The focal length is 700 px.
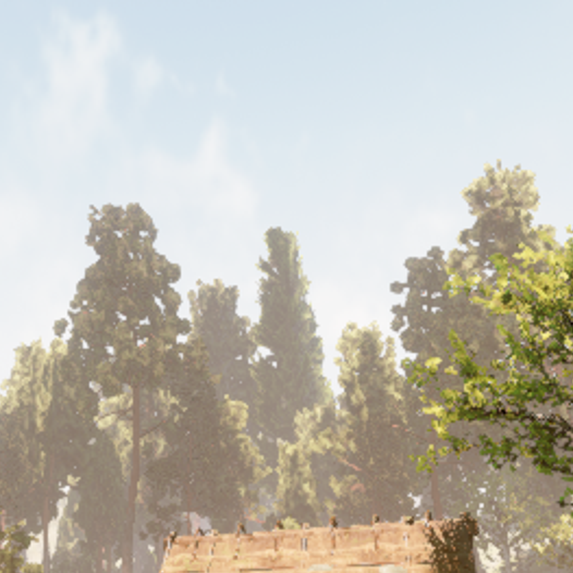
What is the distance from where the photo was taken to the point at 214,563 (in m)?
28.4

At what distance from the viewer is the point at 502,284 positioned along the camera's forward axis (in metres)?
24.0

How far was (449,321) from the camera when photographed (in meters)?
85.7

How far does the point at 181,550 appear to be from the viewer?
2956 centimetres

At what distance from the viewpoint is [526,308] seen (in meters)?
27.7

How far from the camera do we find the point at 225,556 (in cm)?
2849

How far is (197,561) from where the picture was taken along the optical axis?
93.7ft
